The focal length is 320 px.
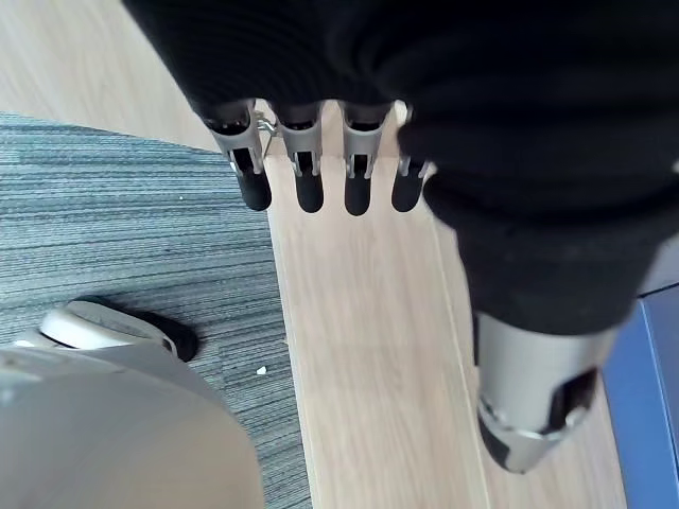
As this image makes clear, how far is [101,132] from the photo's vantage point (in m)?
0.536

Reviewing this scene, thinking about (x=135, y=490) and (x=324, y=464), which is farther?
(x=324, y=464)

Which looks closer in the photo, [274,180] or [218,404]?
[218,404]

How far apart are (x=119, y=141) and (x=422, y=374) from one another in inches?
26.98

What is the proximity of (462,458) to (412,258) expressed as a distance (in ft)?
1.335

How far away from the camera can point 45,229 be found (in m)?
0.486

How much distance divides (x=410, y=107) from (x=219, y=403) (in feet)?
0.632

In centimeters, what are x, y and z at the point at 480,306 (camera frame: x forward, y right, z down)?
(5.8, 2.4, 0.8)

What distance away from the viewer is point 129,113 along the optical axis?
45.0 centimetres

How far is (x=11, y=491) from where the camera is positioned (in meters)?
0.105

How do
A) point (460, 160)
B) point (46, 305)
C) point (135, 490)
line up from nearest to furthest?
point (460, 160), point (135, 490), point (46, 305)

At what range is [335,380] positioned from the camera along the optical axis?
0.563 metres

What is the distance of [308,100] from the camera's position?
0.072m

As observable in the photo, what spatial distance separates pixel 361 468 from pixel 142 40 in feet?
2.192

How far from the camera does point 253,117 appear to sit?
0.113 meters

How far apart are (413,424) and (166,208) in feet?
1.949

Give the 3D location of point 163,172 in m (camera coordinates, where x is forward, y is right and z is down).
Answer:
(0.565, -0.324, -0.161)

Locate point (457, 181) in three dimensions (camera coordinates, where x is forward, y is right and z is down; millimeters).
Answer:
(52, 18, -13)

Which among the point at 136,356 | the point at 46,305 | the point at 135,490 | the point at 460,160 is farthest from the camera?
the point at 46,305

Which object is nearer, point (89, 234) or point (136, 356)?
point (136, 356)

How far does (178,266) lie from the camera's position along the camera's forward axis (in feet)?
1.805

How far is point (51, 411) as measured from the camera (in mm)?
128

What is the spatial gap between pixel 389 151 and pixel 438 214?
61.5 centimetres
